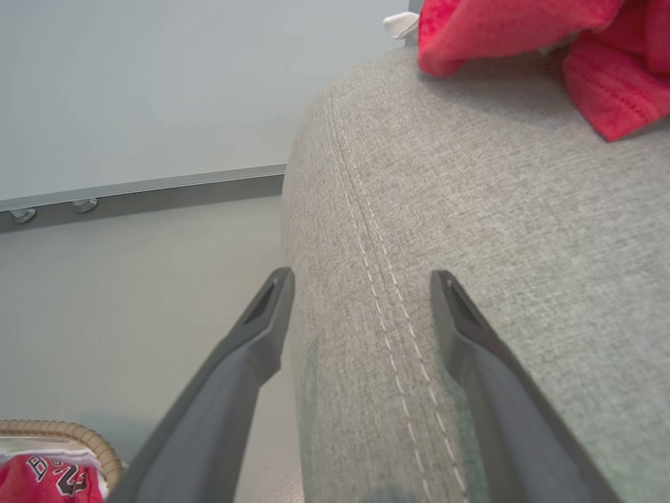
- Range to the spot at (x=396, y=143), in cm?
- It's 15.1 centimeters away.
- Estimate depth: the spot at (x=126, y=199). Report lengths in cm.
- Estimated at 64.4 centimeters.
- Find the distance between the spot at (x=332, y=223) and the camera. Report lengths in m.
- Roughly 0.153 meters from the viewpoint.
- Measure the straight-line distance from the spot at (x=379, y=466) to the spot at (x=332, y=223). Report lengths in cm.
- They're about 9.4 centimeters apart.
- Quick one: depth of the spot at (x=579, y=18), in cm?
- Roughly 10.2 centimeters.
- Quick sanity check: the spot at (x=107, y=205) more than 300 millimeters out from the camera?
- yes
